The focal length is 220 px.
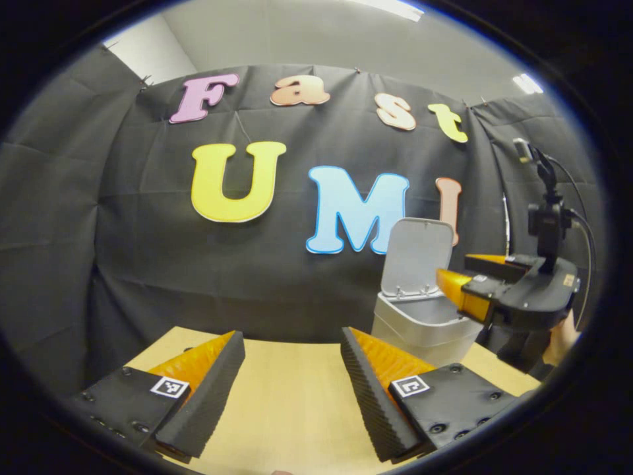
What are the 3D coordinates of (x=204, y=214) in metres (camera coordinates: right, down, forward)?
(-0.374, -0.090, 0.632)

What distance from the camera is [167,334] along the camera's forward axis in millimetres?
554

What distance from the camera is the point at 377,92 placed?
73.8 cm

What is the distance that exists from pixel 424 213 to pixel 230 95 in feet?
3.25

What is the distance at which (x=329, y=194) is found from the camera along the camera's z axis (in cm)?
70.2

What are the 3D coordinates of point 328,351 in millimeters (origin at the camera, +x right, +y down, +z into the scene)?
(53, 450, 637)

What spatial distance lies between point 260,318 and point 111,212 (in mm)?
789

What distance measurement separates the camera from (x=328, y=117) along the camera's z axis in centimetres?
71.9

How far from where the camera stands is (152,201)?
59.4cm

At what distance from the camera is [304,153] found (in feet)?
2.31

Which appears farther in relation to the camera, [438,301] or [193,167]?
[193,167]

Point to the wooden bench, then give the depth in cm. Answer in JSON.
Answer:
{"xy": [291, 396], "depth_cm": 38.4}

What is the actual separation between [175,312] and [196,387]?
31.00 inches

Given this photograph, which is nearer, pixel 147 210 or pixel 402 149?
pixel 147 210

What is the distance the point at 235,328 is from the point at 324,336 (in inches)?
13.47

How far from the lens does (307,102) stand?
2.316 feet

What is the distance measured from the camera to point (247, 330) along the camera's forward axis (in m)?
0.69
